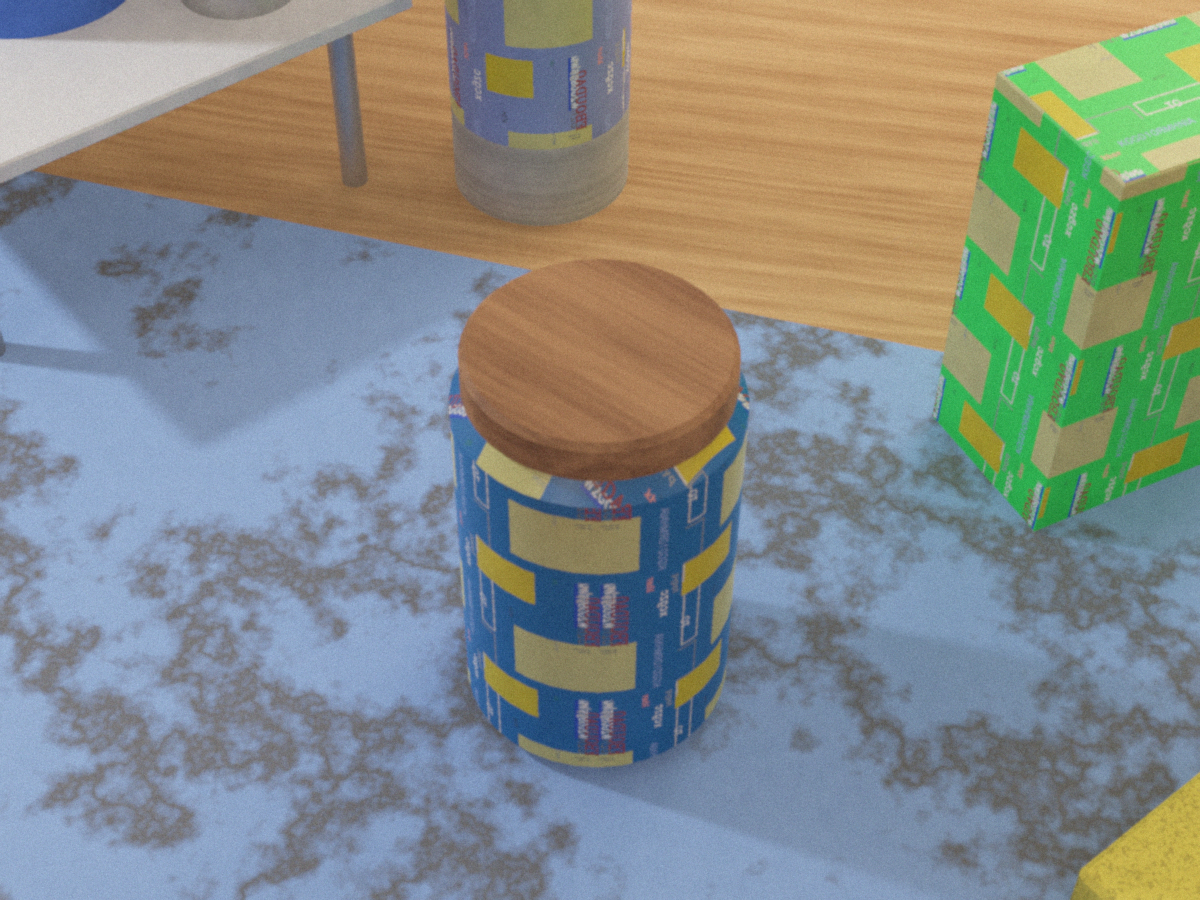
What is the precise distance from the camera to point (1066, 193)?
589 mm

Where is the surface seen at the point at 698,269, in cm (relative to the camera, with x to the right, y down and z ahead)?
(4.1, -7.5, 77.5)

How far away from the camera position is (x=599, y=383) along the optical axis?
513 millimetres

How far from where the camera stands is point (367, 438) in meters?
0.705

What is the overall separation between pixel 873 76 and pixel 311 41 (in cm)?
28.2

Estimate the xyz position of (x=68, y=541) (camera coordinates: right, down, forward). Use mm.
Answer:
(-190, 33, 668)

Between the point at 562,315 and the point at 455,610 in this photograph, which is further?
the point at 455,610

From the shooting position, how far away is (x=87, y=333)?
745 mm

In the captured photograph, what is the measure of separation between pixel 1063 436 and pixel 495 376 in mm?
226

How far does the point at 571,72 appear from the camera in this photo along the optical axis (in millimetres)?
742

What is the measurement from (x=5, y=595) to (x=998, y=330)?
1.176 feet

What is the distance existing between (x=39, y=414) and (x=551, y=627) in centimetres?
26.7

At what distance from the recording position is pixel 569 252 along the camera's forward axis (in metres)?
0.782

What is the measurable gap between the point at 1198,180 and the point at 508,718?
0.273 meters

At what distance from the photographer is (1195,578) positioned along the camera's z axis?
0.660 m

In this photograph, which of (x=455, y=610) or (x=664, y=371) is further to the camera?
(x=455, y=610)

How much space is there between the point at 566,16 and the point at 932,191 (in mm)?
190

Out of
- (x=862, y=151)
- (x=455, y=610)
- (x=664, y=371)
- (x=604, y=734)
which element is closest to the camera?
(x=664, y=371)

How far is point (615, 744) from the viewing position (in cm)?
58.7

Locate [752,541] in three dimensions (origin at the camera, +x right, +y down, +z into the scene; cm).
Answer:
(5.5, 3.3, 67.0)

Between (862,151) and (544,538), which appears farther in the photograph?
(862,151)

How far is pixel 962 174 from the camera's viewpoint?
2.694 feet

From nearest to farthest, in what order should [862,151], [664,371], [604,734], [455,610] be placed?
[664,371] < [604,734] < [455,610] < [862,151]
